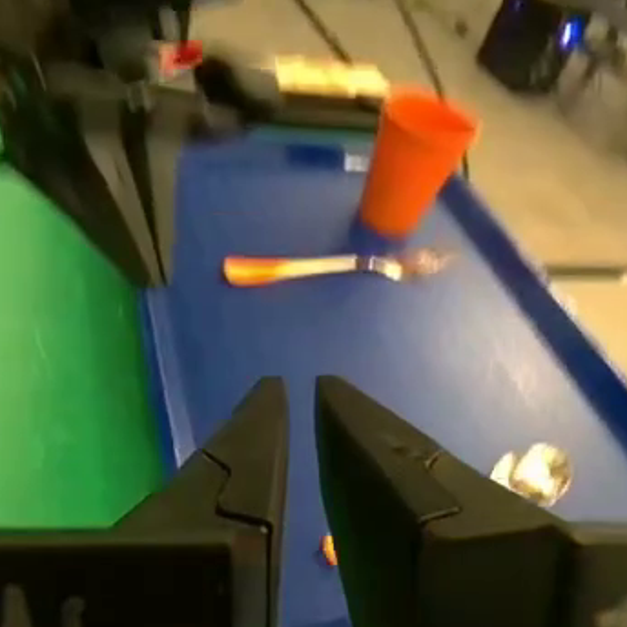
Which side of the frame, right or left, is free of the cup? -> Left.
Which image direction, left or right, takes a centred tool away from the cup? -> Left.
